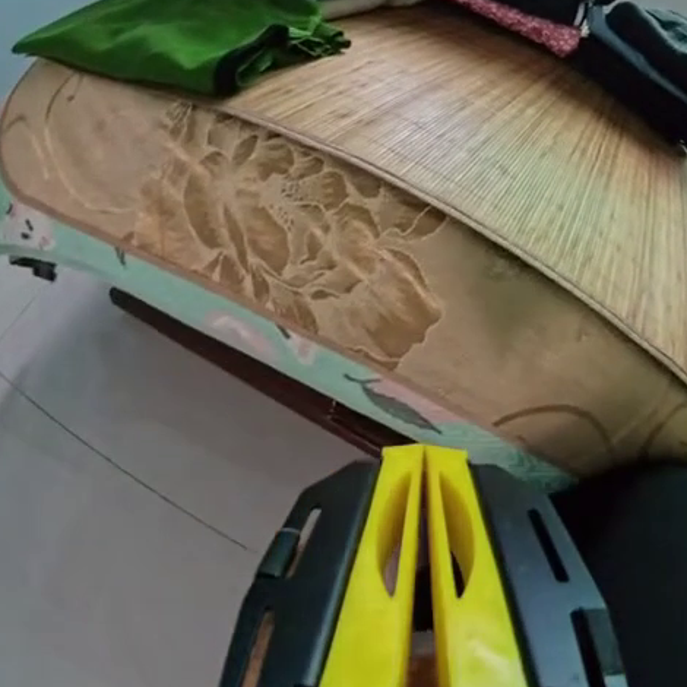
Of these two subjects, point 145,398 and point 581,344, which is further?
point 145,398

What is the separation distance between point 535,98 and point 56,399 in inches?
47.80

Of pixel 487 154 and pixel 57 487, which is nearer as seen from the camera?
pixel 487 154

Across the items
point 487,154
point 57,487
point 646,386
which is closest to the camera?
point 646,386

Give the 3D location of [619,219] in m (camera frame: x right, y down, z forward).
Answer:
(0.353, -0.189, 0.473)

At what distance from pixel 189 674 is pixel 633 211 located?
3.731 ft

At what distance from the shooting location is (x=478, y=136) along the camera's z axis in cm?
50.0

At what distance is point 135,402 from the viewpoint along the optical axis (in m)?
0.954

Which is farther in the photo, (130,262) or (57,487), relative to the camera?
(57,487)

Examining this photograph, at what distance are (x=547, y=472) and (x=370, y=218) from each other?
35.7 centimetres

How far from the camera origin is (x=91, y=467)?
847 mm

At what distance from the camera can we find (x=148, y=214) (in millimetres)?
503

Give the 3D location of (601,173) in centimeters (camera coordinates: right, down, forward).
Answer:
(36.9, -28.5, 53.7)

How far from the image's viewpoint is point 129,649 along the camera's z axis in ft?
2.079

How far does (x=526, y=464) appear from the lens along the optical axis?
0.456 metres

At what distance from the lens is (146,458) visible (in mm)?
879

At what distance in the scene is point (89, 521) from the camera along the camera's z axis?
77.6 cm

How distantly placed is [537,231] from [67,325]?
3.809 ft

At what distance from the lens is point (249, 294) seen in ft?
1.656

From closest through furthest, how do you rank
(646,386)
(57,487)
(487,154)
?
(646,386), (487,154), (57,487)

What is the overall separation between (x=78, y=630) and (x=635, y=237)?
1.208 metres

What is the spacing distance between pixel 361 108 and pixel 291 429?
69.8cm

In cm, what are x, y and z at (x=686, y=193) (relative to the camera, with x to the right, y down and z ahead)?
(63.4, -34.8, 61.9)
